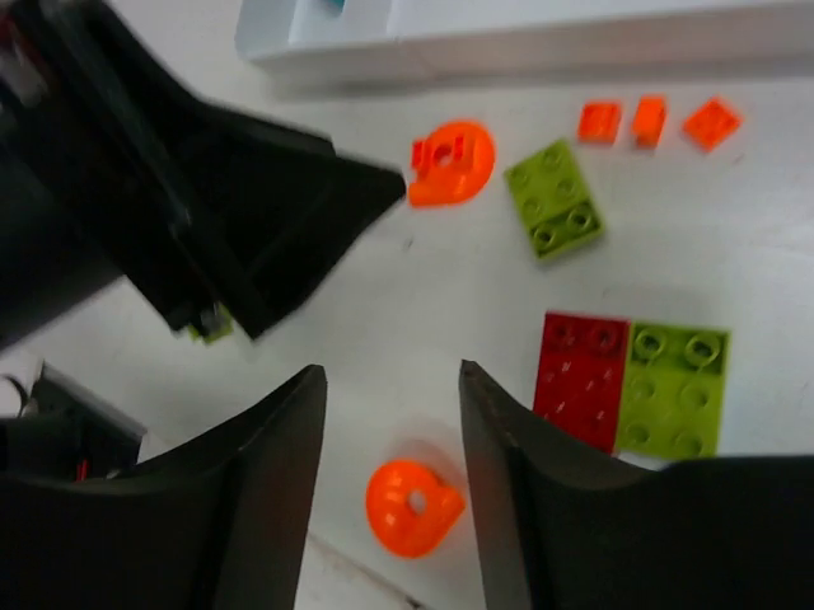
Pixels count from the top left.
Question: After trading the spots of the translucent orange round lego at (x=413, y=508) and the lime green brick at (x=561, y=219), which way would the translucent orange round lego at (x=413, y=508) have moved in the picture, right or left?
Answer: Right.

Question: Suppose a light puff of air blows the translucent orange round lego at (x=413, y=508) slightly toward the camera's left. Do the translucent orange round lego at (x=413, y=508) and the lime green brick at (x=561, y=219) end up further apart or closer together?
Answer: Further apart.

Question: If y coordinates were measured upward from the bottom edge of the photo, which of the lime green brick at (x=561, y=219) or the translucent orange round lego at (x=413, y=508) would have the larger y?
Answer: The lime green brick.

